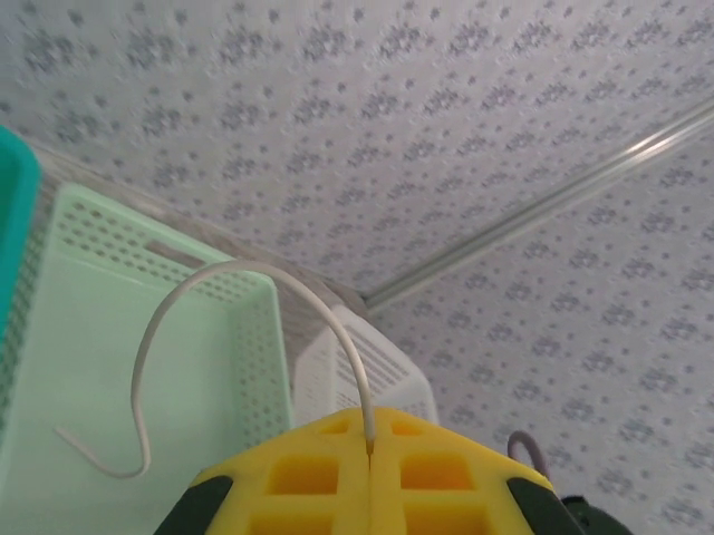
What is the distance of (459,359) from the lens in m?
0.869

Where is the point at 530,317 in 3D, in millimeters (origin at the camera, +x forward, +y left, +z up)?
(817, -314, -92)

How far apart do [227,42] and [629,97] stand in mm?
601

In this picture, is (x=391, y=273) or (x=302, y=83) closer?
(x=302, y=83)

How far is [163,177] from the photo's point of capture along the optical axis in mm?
562

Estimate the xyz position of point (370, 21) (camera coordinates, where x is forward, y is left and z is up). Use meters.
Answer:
(0.461, -0.009, 0.262)

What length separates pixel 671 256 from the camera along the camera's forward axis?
2.363 ft

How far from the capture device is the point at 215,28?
1.388 ft

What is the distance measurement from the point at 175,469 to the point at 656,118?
0.876 meters

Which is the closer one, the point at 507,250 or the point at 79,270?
the point at 79,270

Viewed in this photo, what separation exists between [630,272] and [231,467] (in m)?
0.834

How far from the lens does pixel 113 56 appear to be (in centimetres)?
41.9

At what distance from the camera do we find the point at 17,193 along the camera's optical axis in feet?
0.997

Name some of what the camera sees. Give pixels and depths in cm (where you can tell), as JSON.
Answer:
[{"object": "light green basket", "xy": [102, 357], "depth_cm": 40.3}, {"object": "cream cable", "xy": [199, 274]}]

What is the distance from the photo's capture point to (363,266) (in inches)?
35.42

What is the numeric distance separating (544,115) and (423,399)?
48.5 centimetres

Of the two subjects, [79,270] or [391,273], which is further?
[391,273]

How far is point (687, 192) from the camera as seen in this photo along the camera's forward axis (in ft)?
2.405
